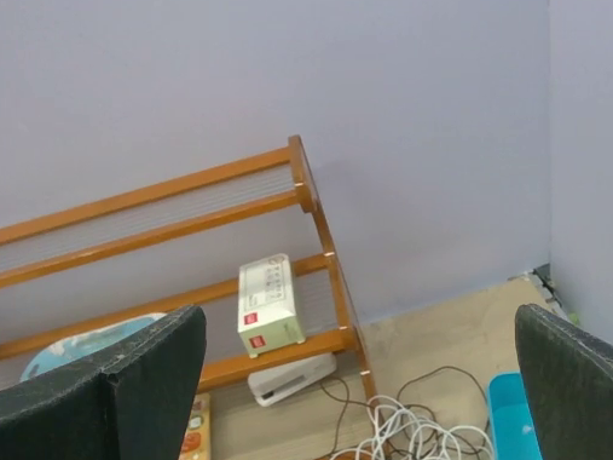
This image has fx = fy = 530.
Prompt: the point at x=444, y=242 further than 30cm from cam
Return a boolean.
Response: true

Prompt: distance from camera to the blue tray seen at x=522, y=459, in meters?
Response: 0.489

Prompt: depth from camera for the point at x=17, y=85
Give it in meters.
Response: 0.523

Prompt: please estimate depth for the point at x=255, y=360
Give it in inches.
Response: 19.4

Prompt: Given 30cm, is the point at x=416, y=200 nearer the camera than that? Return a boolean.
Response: false

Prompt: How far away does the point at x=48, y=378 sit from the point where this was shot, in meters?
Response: 0.097

